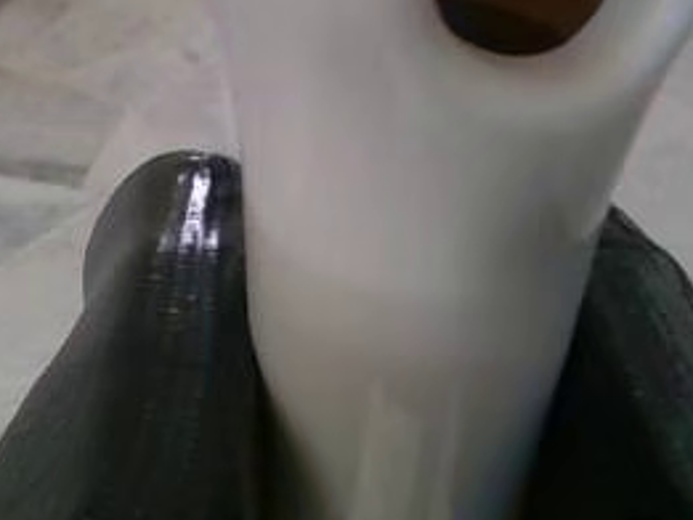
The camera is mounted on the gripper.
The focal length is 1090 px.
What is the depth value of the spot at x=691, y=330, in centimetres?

7.2cm from the camera.

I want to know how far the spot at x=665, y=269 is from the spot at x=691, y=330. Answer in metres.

About 0.009m.

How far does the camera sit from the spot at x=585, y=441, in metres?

0.070m or so.

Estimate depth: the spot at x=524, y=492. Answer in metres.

0.077m from the camera.

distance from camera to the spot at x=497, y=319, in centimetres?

Maybe 6.2cm.

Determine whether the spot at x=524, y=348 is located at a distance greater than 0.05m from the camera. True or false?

True.

